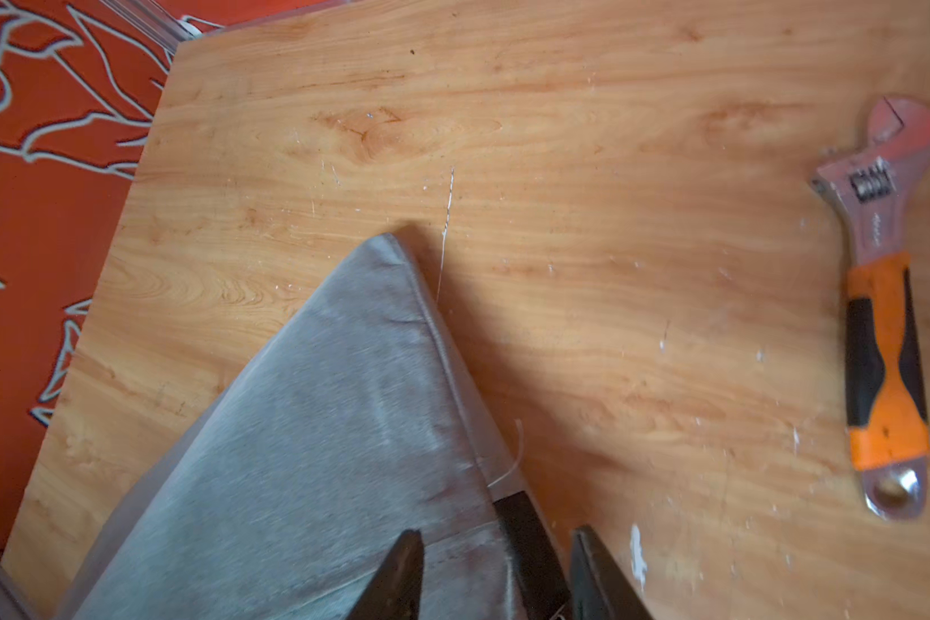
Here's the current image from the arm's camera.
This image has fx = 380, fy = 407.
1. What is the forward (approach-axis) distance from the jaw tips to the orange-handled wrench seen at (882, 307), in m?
It's 0.112 meters.
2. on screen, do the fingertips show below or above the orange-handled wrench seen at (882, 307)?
The fingertips appear below the orange-handled wrench seen at (882, 307) in the photo.
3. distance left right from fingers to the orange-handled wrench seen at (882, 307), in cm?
About 18.7 centimeters right.
